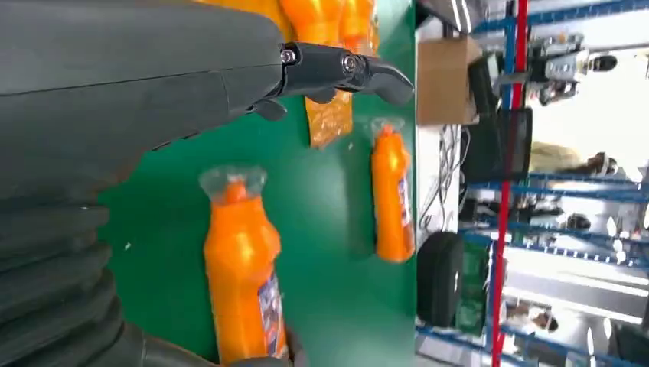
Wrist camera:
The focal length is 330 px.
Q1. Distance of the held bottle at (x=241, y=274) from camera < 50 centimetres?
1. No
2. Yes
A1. 2

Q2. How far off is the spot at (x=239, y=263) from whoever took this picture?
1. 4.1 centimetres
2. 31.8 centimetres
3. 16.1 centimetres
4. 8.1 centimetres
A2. 2

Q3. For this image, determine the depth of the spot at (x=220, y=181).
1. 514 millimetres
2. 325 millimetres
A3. 2

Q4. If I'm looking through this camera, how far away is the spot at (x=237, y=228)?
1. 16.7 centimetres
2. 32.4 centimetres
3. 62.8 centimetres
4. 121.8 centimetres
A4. 2

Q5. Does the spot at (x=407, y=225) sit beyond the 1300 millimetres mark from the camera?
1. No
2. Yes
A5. 1

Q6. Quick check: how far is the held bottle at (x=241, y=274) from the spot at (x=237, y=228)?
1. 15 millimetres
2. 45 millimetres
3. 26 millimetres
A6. 2

